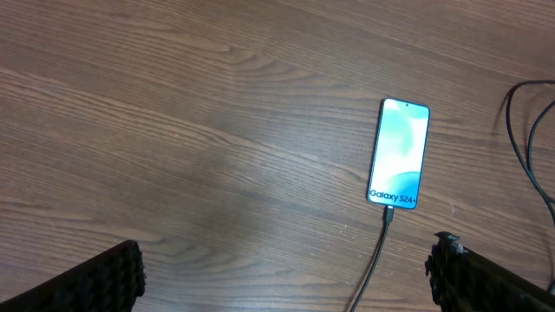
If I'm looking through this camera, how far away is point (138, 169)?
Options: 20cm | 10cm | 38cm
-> 38cm
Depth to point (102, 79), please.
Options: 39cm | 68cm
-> 39cm
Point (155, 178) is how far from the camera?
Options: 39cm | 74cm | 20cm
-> 39cm
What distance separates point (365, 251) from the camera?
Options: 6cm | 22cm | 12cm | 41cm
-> 41cm
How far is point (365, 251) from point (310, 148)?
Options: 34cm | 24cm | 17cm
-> 17cm
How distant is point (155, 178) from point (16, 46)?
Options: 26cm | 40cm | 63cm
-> 26cm
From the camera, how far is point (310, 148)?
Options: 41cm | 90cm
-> 41cm
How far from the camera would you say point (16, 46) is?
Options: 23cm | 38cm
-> 38cm
